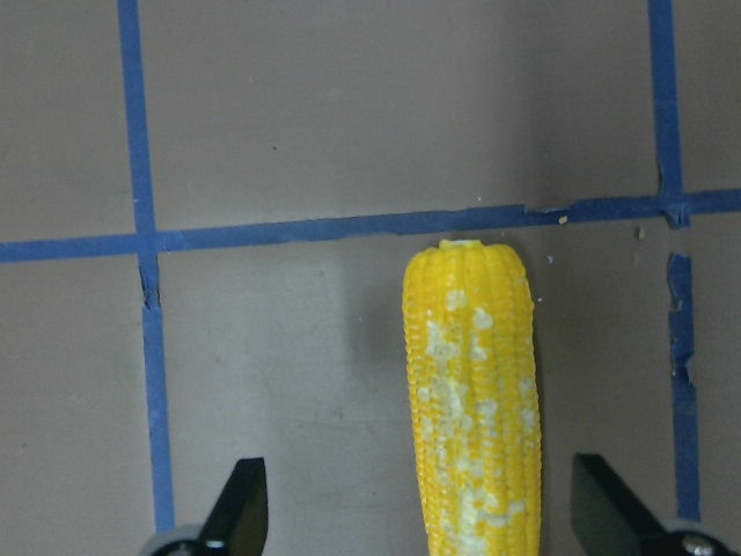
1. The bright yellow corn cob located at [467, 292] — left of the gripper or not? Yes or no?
No.
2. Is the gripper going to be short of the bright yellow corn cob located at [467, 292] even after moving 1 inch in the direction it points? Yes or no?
Yes.
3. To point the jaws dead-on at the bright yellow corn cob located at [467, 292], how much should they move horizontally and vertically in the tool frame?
2.1 cm to the right, 4.9 cm up.
